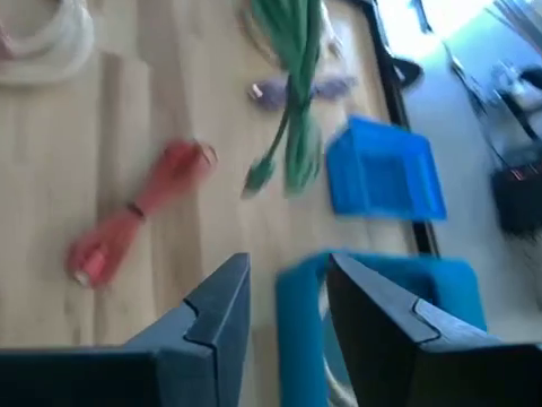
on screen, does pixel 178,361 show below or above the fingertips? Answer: Below
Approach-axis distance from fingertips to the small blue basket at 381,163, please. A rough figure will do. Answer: 38 centimetres
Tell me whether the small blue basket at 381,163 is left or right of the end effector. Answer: Right
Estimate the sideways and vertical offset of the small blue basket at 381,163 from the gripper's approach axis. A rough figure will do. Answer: Right by 15 centimetres; down by 7 centimetres
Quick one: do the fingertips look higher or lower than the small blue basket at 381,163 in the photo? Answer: Lower
